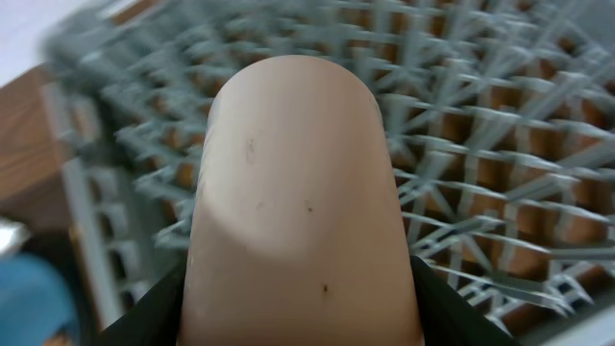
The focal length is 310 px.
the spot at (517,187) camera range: 10.8 in.
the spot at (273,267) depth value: 2.7 in.
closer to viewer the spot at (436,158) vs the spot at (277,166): The spot at (277,166).
